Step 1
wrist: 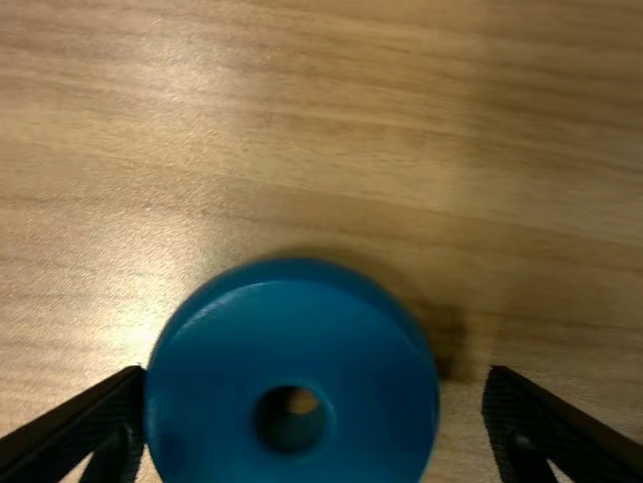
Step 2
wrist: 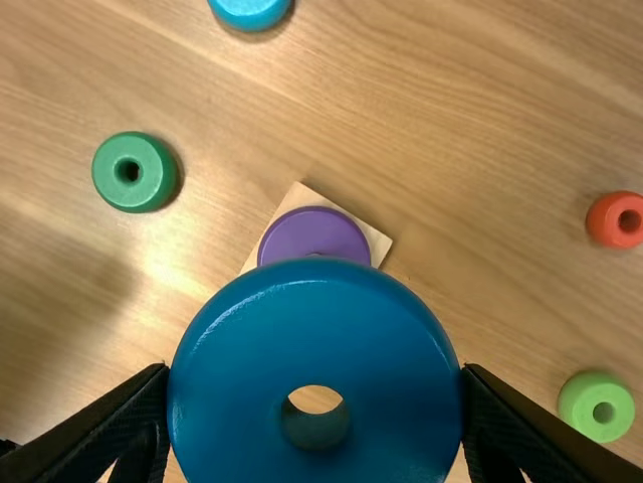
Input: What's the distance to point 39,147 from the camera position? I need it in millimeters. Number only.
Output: 290
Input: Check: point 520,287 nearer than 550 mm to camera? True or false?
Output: True.
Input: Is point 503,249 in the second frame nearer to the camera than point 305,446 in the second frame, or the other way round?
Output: point 305,446 in the second frame
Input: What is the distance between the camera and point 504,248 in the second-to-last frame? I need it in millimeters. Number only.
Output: 96
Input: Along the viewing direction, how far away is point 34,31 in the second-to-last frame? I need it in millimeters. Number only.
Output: 94
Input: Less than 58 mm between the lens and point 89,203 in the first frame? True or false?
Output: False.
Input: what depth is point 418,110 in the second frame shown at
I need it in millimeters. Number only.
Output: 290
